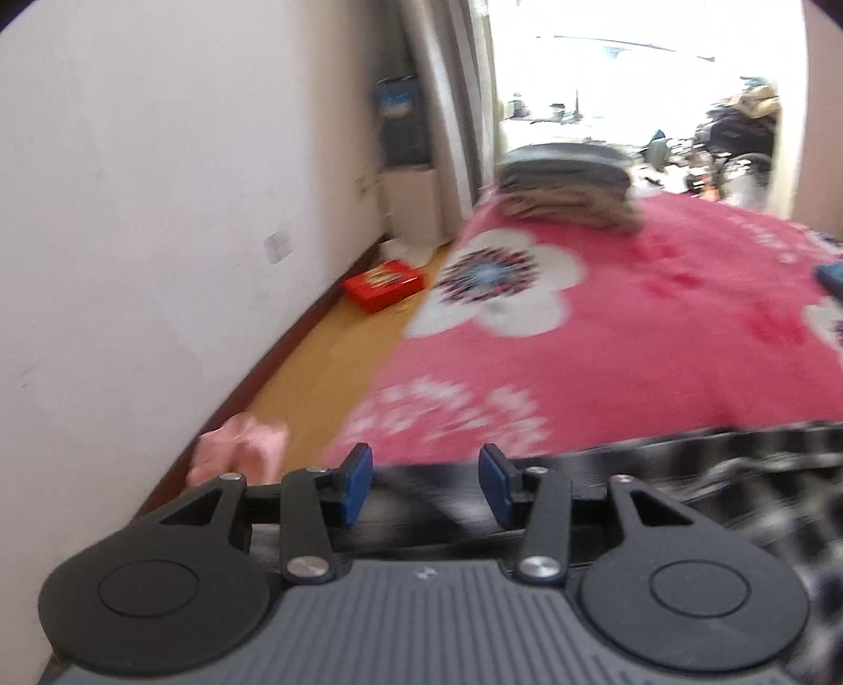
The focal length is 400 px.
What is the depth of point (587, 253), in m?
0.487
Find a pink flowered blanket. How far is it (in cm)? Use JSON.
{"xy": [551, 336], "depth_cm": 37.1}
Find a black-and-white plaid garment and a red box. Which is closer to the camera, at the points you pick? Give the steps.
Black-and-white plaid garment: at (753, 469), depth ≈ 21.3 cm
Red box: at (390, 281), depth ≈ 135.7 cm
Compare the depths: 21.3 < 135.7
Closer to the camera: black-and-white plaid garment
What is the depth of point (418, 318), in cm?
44.8
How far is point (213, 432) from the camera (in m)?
0.914
